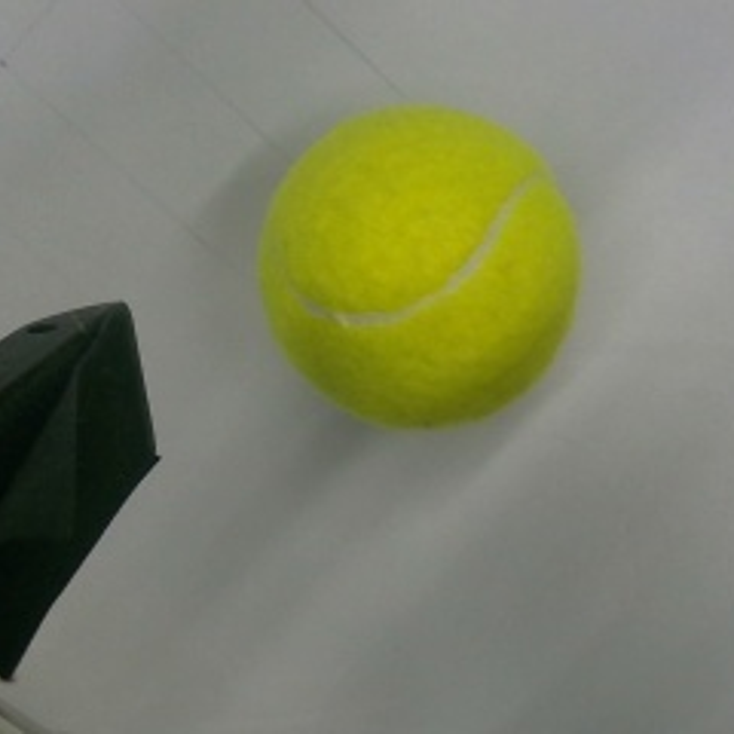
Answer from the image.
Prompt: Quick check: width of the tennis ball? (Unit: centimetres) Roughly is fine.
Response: 6

